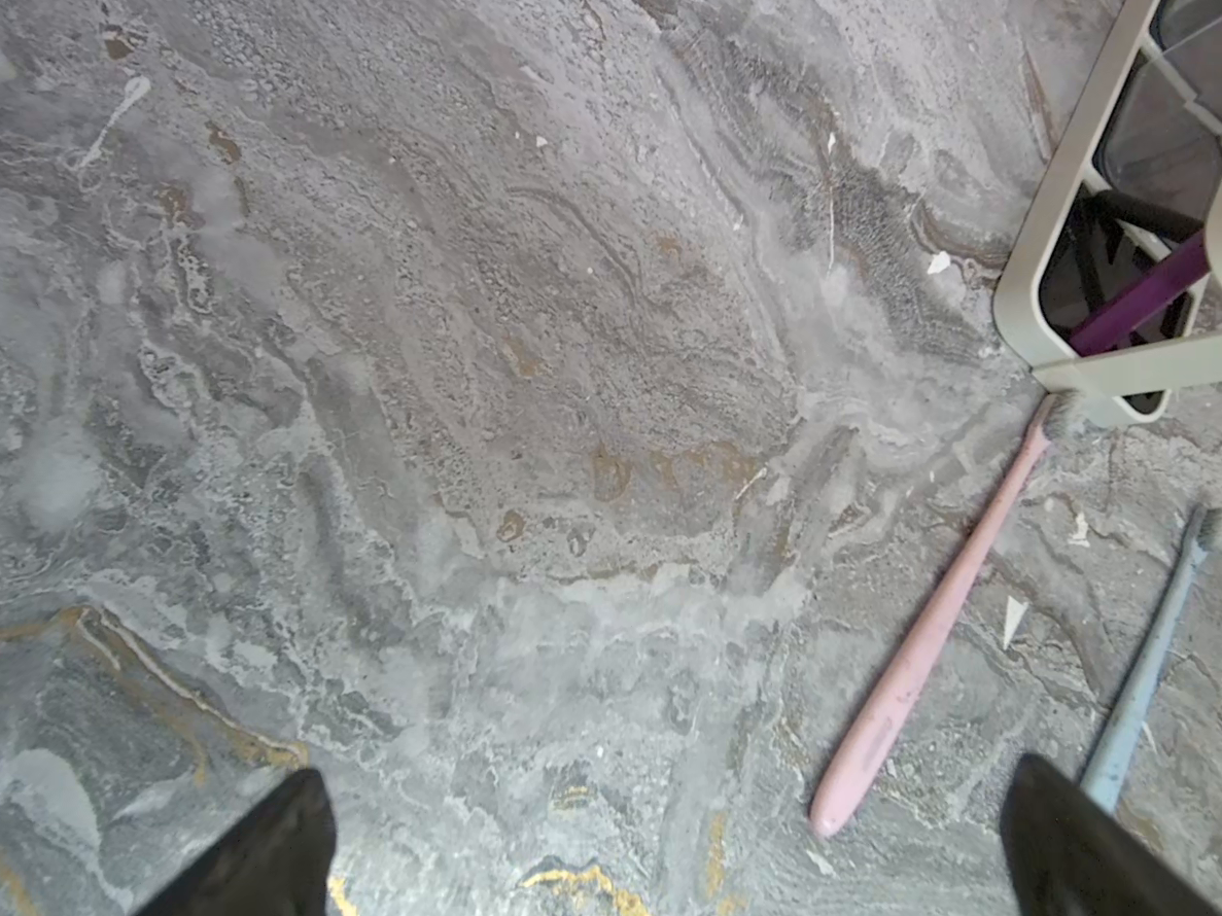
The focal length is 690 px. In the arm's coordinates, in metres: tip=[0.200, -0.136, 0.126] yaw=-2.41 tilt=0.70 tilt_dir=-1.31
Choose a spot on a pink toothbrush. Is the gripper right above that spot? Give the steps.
Pink toothbrush: at (866, 745)
Going straight down, the gripper lands at: (524, 639)
Offset right in the picture ≈ 0.112 m
Offset up in the picture ≈ -0.037 m
Picture right, in the arm's axes = (cos(yaw), sin(yaw)) = (cos(-2.41), sin(-2.41)) = (-0.744, -0.668)
Picture up, in the arm's axes = (-sin(yaw), cos(yaw)) = (0.668, -0.744)
Move = offset right * picture right + offset up * picture up = 0.112 * (-0.744, -0.668) + (-0.037) * (0.668, -0.744) = (-0.108, -0.047) m
Goal = tip + move = (0.200, -0.136) + (-0.108, -0.047) = (0.092, -0.183) m
Length of the move = sqrt((-0.108)^2 + (-0.047)^2) = 0.118 m
Lined up (within 0.02 m)? 0.118 >= 0.02, so no
